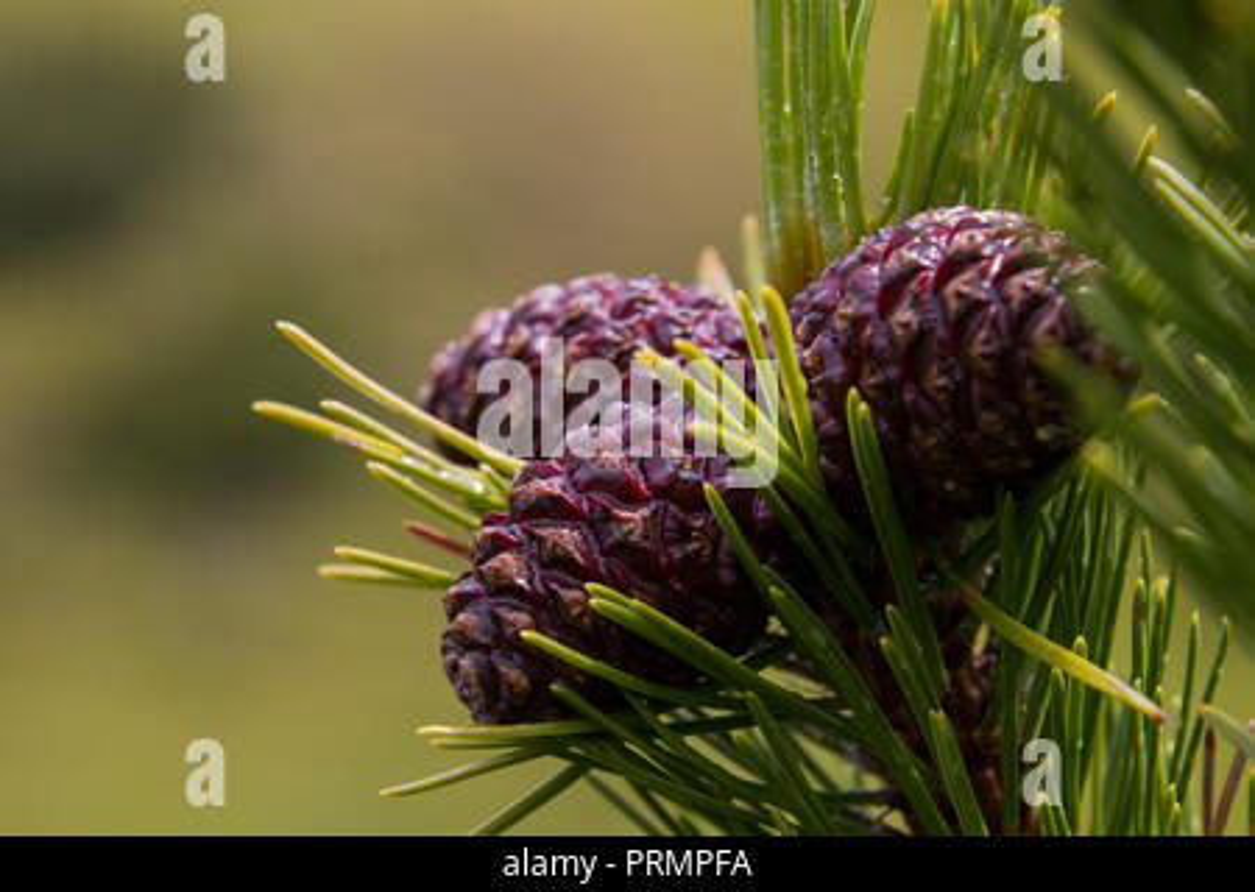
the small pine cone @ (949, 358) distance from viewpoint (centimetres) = 27.6
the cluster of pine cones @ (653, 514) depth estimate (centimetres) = 29.5
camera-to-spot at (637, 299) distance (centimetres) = 34.9
